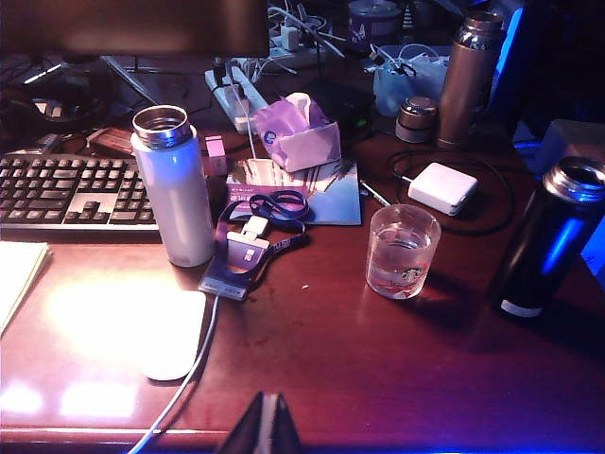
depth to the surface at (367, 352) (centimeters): 47.7
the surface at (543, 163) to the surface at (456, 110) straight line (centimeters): 25.7
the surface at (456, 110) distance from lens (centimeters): 71.7
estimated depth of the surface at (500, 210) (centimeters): 65.3
